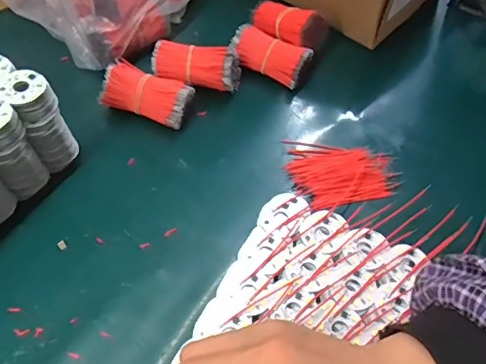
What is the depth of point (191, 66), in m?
0.42
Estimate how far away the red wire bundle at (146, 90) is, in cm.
41.1
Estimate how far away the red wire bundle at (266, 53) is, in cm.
44.9
